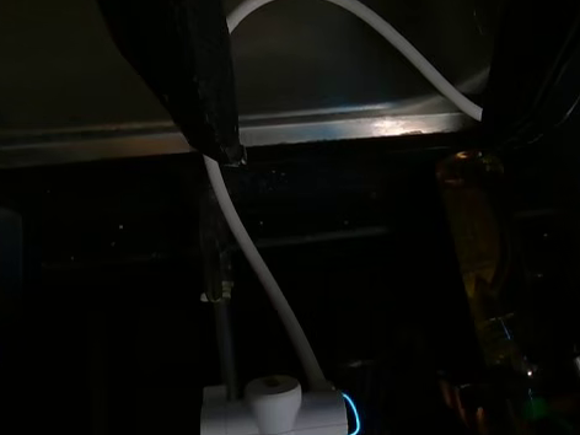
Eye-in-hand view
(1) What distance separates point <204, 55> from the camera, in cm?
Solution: 8 centimetres from the camera.
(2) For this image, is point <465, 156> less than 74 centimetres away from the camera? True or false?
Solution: true
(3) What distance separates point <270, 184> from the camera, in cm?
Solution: It's 50 centimetres away.
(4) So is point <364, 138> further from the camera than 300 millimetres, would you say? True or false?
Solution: true
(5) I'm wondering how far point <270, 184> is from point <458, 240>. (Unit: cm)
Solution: approx 20 centimetres
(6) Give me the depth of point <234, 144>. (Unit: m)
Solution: I'd estimate 0.10 metres.
